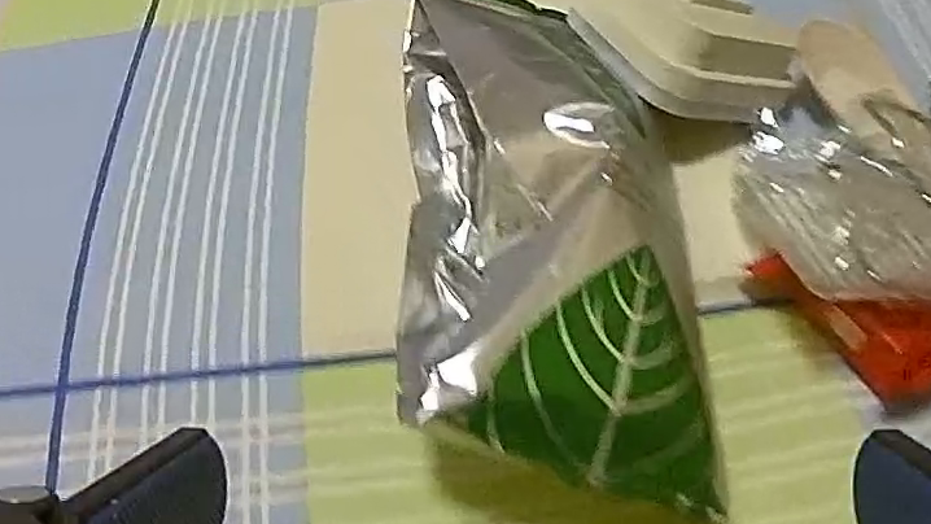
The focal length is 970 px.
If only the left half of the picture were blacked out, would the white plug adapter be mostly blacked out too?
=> No.
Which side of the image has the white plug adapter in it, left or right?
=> Right.
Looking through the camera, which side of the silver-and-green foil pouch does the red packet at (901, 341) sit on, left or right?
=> Right.
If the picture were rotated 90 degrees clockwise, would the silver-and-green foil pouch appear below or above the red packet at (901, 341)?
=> Above.
